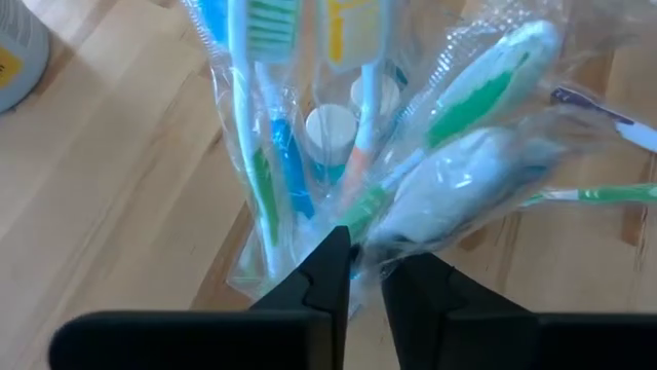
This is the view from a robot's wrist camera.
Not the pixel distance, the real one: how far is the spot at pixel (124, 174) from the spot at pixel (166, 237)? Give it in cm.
Close to 5.8 cm.
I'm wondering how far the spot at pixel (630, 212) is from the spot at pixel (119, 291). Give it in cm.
About 36.1 cm apart.
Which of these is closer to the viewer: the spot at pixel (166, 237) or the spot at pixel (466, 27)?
I'd say the spot at pixel (166, 237).
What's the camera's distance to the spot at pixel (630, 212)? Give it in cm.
24.0 cm or so.
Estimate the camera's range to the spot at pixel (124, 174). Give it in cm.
About 23.7 cm from the camera.
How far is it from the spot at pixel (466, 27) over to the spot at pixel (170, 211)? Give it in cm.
About 27.8 cm, straight-line.
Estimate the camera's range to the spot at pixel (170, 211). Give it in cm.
23.1 cm from the camera.
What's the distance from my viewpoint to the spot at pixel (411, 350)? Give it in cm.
Maybe 7.5 cm.
